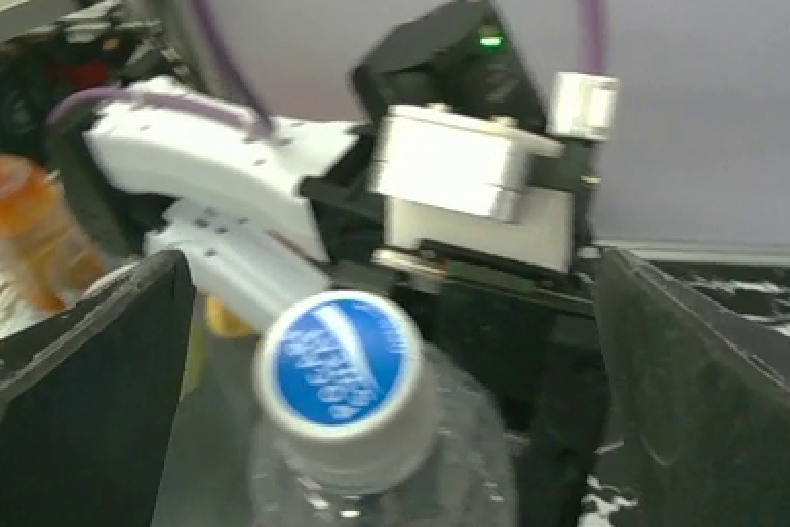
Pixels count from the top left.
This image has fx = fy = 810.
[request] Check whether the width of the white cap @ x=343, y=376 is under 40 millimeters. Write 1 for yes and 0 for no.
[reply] 1
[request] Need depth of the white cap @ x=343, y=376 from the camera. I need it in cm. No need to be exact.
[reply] 14
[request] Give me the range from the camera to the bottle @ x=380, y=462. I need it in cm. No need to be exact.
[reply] 14
